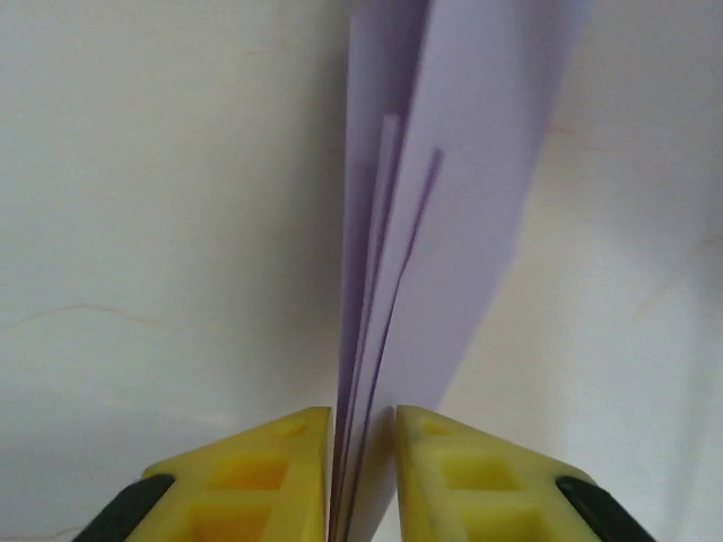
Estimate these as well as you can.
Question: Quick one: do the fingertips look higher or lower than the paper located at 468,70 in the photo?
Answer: lower

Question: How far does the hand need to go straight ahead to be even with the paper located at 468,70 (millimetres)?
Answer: 100 millimetres

